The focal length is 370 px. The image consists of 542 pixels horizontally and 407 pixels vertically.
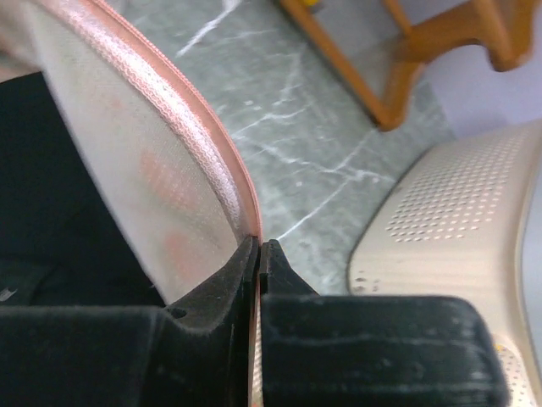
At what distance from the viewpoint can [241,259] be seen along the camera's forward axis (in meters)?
0.115

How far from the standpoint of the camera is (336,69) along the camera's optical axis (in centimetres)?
40.2

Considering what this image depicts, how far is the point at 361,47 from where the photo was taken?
47.0cm

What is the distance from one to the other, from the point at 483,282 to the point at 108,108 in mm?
288

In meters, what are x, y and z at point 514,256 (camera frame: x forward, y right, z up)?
(0.272, 0.183, -0.040)

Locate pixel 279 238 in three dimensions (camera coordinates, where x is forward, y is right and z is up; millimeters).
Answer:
(344, 8, -33)

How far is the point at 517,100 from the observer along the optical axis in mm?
567

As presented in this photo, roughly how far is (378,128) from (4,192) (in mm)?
411

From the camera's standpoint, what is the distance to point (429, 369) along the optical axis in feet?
0.097

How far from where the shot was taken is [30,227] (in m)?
0.207

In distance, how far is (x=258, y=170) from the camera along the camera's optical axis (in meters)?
0.336

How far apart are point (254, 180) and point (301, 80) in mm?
134

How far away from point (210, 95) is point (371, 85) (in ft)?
0.833

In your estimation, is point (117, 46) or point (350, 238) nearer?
point (117, 46)

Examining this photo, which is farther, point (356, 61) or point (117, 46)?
point (356, 61)

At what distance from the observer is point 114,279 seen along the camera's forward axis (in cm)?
22.8

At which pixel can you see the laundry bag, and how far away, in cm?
[157, 195], 17.6 cm
